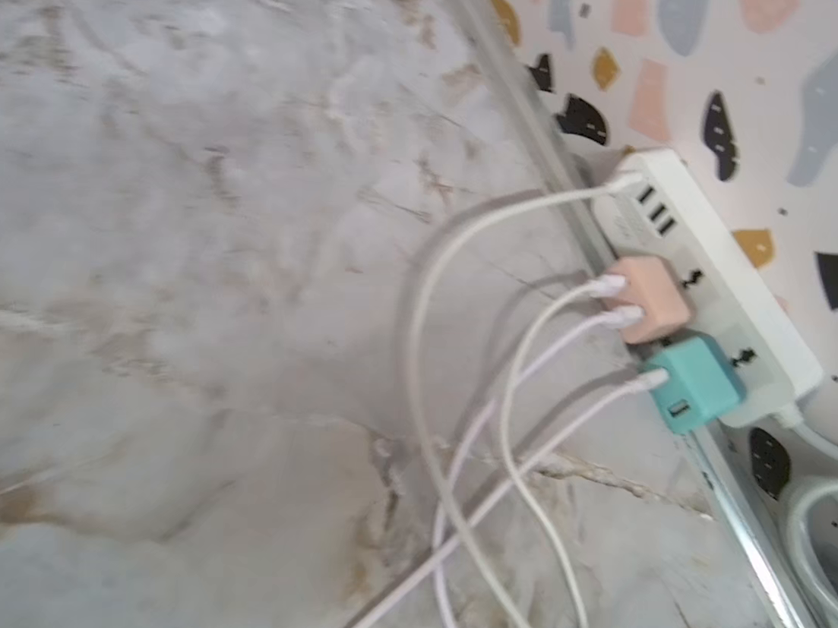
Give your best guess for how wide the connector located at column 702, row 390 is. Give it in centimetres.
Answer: 4.6 centimetres
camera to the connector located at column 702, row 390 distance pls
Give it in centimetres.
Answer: 26.4 centimetres
